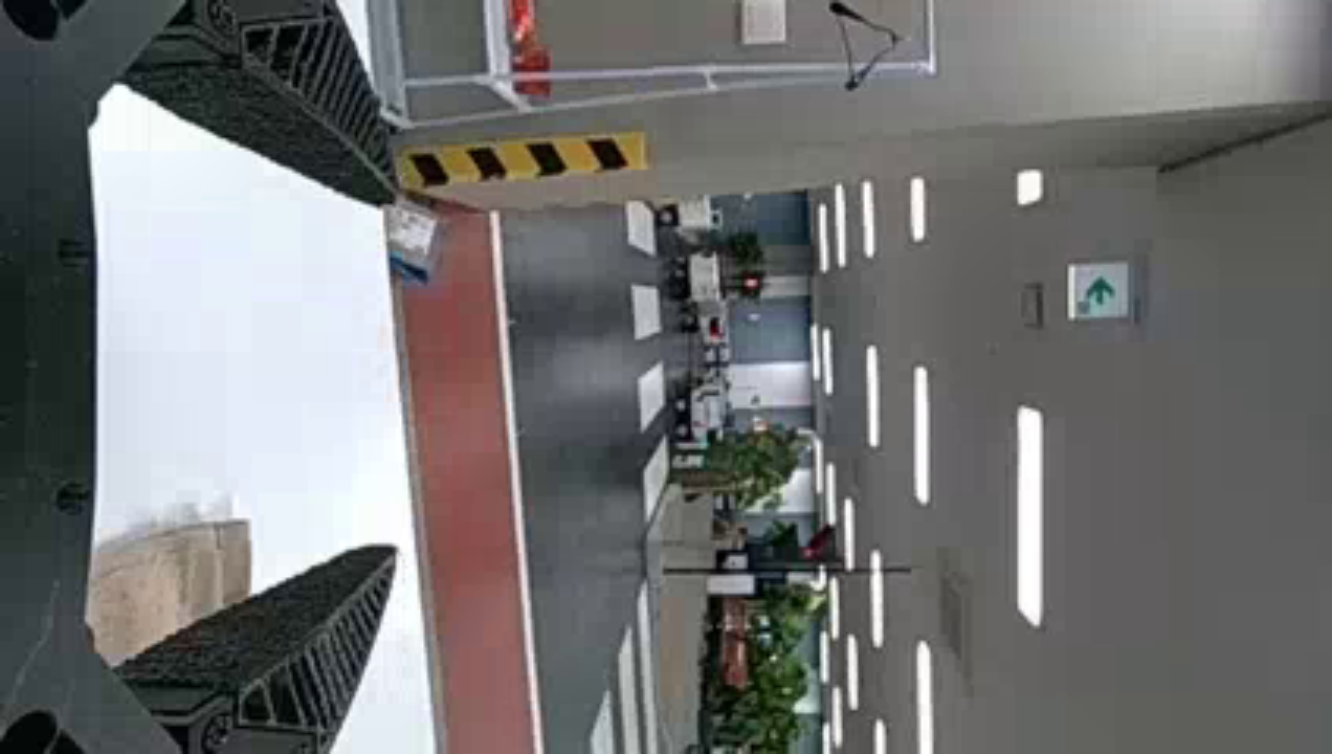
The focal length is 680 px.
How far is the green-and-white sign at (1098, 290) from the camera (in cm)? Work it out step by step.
Physical size ≈ 23.0 cm
Edges: (1069, 290), (1129, 290)
Apparent size = 1129 - 1069 = 60 px
Distance from the camera = focal length * physical size / apparent size = 680 * 23.0 / 60 = 260.7 cm
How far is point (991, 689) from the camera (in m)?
4.729
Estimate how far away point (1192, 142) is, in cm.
215.0
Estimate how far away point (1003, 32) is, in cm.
184.1
